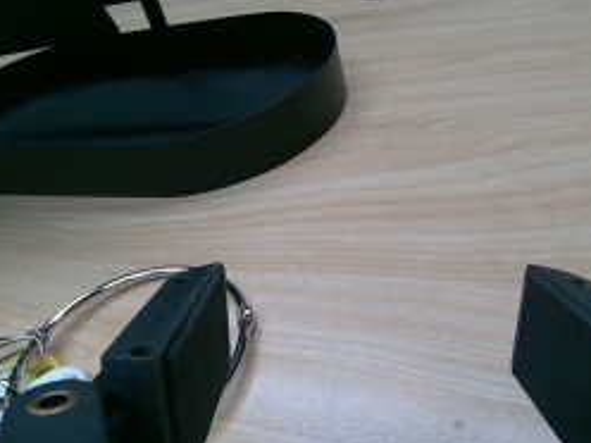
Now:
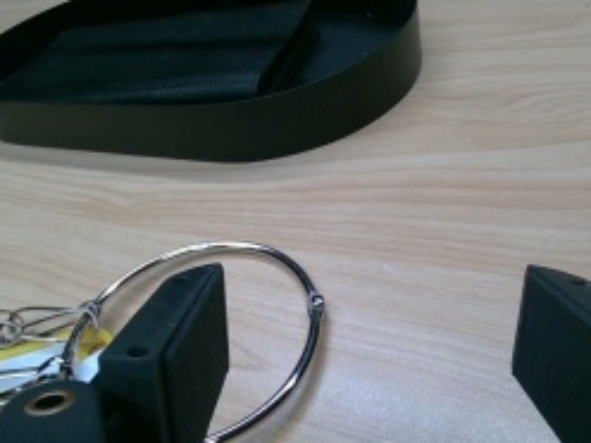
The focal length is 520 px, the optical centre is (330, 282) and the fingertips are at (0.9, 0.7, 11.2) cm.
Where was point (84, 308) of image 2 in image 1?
[31, 336]
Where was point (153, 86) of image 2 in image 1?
[100, 132]
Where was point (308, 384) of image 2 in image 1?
[238, 386]
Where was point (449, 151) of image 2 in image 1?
[369, 173]
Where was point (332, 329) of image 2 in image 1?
[260, 337]
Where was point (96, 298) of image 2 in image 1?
[42, 327]
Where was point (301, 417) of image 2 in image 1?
[232, 417]
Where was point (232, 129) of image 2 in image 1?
[171, 165]
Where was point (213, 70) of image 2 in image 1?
[154, 113]
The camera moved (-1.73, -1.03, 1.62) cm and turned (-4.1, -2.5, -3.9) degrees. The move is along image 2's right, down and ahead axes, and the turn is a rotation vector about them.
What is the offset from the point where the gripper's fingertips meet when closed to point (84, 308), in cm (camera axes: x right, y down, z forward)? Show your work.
In image 1: (31, 336)
Lens distortion: small
With the camera's turn undone = (31, 336) rotated by (4.1, 2.5, 3.9) degrees = (60, 279)
Disparity in y = 279 - 308 = -29 px
Pixels from centre = 279 - 282 = -3 px
Depth = (focal length * move down - pixels from centre * move ahead) / disparity = (520 * (-1.03) - (-3) * 1.62) / (-29) = (-535.6 - (-4.86)) / (-29) = -530.74 / (-29) = 18.3 cm
Right of the camera = (x - centre x) * depth / focal length = (84 - 330) * 18.3 / 520 = -8.7 cm
Down from the camera = (y - centre y) * depth / focal length = (308 - 282) * 18.3 / 520 = 0.9 cm
From the fingertips = (right, down, depth) - fingertips = (-8.7, 0.9, 18.3) - (0.9, 0.7, 11.2) = (-9.6, 0.2, 7.1) cm
Between the fingers? no
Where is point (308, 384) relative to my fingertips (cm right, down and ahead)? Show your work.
In image 1: (238, 386)
Lens distortion: small
With the camera's turn undone = (238, 386) rotated by (4.1, 2.5, 3.9) degrees = (257, 342)
Disparity in x = 257 - 308 = -51 px
Pixels from centre = 257 - 330 = -73 px
Depth = (focal length * move right - pixels from centre * move ahead) / disparity = (520 * (-1.73) - (-73) * 1.62) / (-51) = (-899.6 - (-118.26)) / (-51) = -781.34 / (-51) = 15.3 cm
Right of the camera = (x - centre x) * depth / focal length = (308 - 330) * 15.3 / 520 = -0.6 cm
Down from the camera = (y - centre y) * depth / focal length = (384 - 282) * 15.3 / 520 = 3.0 cm
From the fingertips = (right, down, depth) - fingertips = (-0.6, 3.0, 15.3) - (0.9, 0.7, 11.2) = (-1.5, 2.3, 4.1) cm
Between the fingers? no
